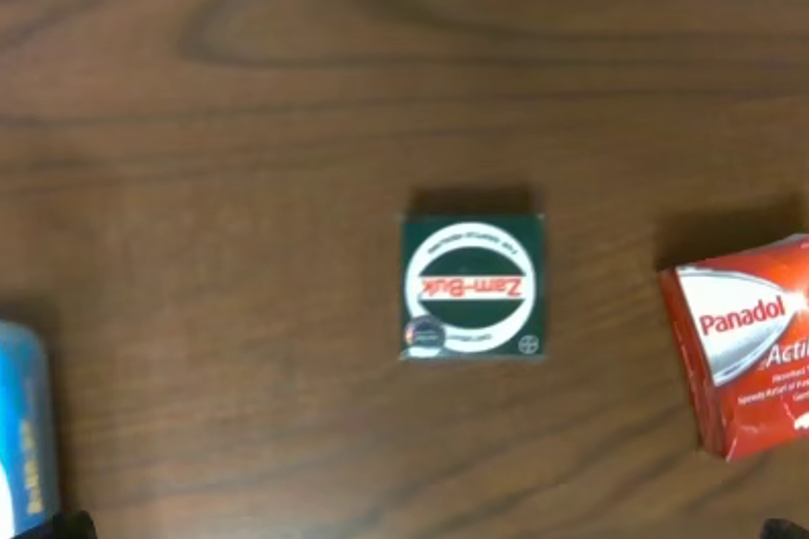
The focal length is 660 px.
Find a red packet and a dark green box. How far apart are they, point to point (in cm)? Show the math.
Red packet: at (761, 312), depth ≈ 28.0 cm
Dark green box: at (472, 257), depth ≈ 28.5 cm
Difference in the image plane ≈ 12.5 cm
Depth difference = 28.5 − 28.0 = 0.5 cm
Straight-line distance = √(difference in the image plane² + depth difference²) = √(12.5² + 0.5²) = 12.5 cm
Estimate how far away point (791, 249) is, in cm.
28.4
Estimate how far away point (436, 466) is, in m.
0.310
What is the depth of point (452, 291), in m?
0.285
